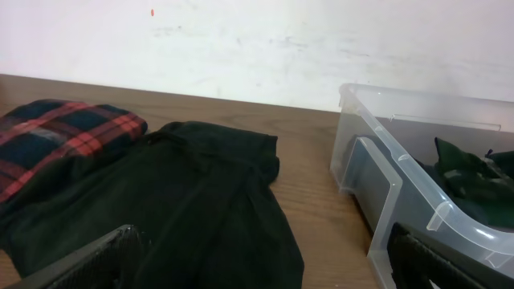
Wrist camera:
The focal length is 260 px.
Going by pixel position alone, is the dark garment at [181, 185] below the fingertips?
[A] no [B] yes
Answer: A
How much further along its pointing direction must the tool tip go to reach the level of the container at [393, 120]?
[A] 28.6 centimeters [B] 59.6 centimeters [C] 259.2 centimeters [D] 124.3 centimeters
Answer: A
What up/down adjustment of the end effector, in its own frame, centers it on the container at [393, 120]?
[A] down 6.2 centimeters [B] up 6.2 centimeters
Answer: A
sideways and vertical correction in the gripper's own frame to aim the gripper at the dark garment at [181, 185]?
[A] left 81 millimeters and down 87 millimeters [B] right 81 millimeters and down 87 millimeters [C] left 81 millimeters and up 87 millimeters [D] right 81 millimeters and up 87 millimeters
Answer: A
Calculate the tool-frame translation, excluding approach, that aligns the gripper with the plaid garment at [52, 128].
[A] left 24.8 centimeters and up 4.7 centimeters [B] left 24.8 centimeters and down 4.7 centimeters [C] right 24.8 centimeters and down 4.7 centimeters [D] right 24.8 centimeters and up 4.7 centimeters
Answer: B
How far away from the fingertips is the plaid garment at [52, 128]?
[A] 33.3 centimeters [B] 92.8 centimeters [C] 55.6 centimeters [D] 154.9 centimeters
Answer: A
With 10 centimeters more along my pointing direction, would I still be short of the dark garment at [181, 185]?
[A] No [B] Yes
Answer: B
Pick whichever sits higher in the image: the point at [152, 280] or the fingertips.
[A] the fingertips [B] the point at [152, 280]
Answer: A
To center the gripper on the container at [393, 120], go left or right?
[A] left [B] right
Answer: B
